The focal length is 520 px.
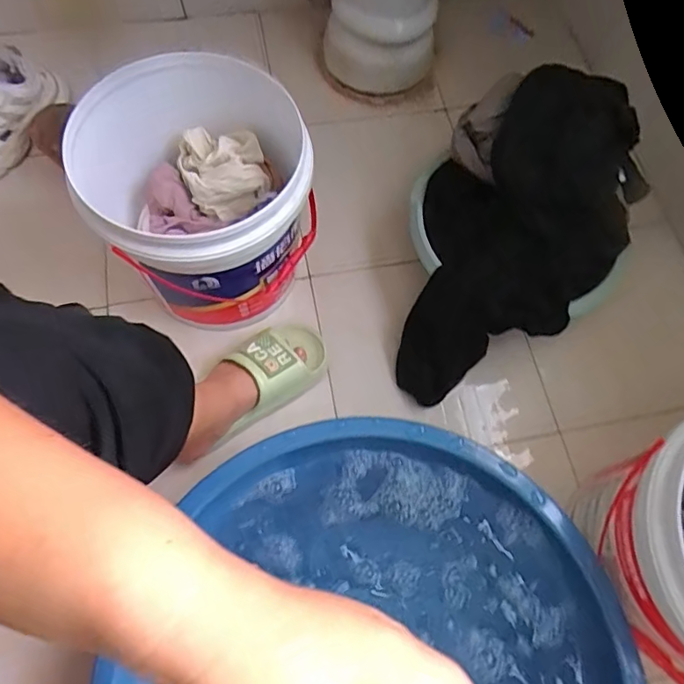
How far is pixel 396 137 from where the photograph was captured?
954mm

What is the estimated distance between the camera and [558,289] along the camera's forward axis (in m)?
0.654

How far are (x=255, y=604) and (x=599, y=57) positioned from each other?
4.181 ft

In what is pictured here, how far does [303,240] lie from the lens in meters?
0.689

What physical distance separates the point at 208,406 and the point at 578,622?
1.500 ft

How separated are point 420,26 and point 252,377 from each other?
2.101 ft

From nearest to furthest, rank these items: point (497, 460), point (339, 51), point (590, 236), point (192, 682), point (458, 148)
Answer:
point (192, 682), point (497, 460), point (590, 236), point (458, 148), point (339, 51)

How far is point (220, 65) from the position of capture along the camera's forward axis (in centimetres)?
64.0

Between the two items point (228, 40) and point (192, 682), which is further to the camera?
point (228, 40)

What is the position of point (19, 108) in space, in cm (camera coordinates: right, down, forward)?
(-50.9, -36.9, 82.3)

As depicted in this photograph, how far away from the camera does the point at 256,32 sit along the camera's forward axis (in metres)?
1.002

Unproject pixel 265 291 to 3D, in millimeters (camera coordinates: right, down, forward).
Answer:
(-102, -67, 687)

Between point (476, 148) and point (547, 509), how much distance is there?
1.482 feet

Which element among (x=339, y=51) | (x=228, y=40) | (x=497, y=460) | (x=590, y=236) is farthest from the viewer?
(x=228, y=40)

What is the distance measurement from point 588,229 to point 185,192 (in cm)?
49.9

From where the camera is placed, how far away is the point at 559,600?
532 mm

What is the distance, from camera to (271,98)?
2.316ft

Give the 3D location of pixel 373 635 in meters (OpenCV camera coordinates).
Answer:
(0.010, 0.095, 0.170)

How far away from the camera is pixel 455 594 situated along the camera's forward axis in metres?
0.531

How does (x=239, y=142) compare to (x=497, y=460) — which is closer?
(x=497, y=460)

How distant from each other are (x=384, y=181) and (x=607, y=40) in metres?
0.571

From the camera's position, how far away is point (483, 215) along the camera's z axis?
0.656 meters

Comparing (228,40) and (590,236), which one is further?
(228,40)
